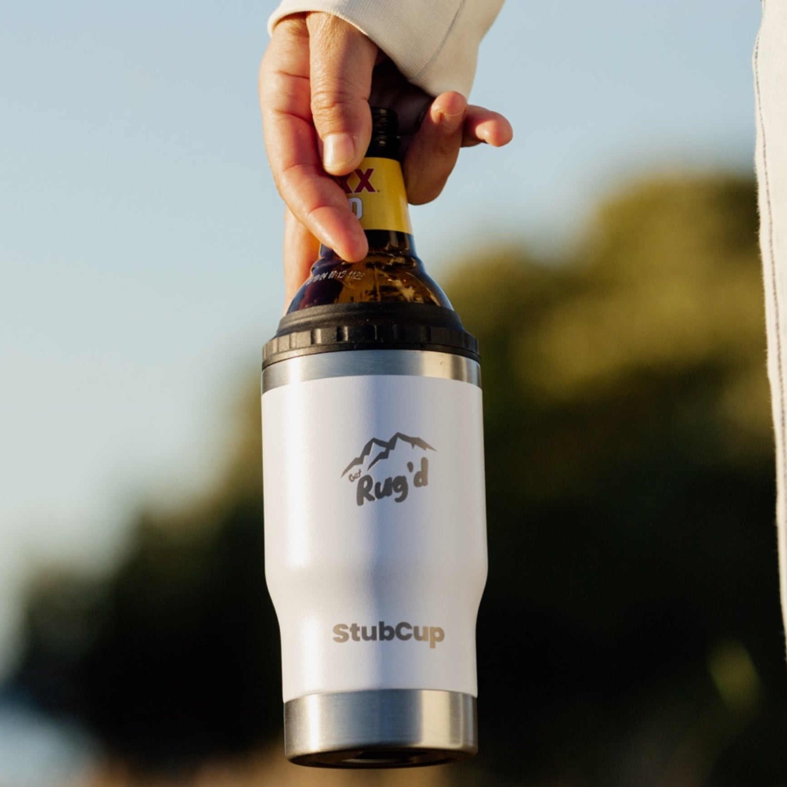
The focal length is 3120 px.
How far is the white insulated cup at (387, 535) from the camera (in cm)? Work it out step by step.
Opposite edges: (369, 304), (381, 766)
Real size: about 16.2 cm
Apparent size = sqrt((381 - 369)^2 + (766 - 304)^2) = 462 px
Distance from the camera = focal length * real size / apparent size = 3120 * 16.2 / 462 = 109.4 cm
